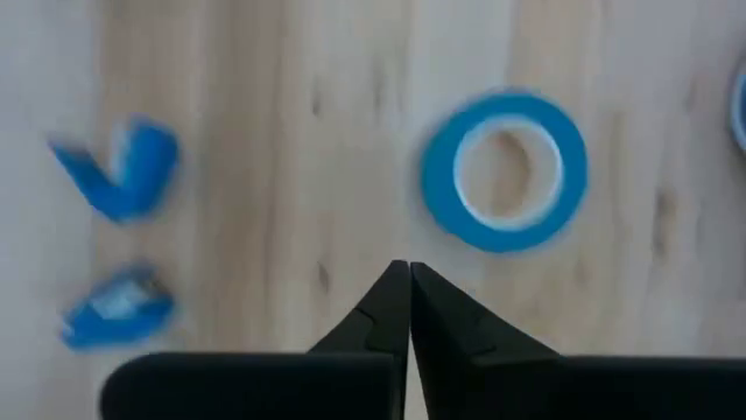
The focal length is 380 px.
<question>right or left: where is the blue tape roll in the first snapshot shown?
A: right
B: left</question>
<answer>A</answer>
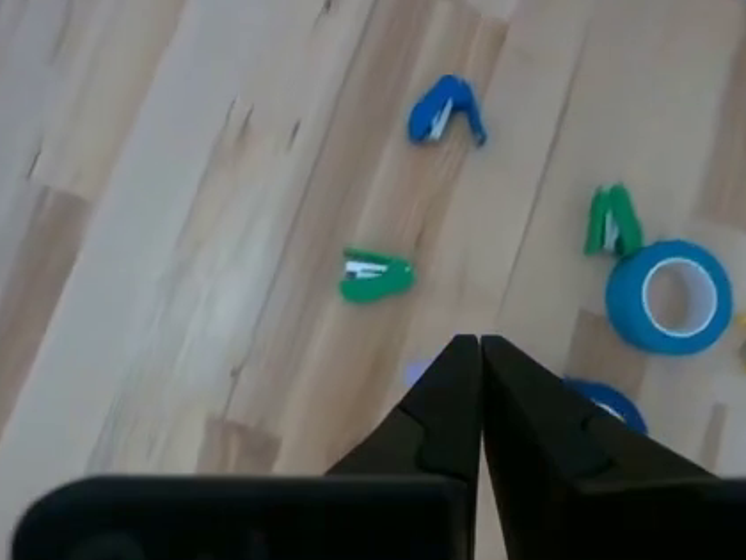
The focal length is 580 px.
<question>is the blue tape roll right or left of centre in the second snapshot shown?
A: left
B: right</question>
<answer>B</answer>
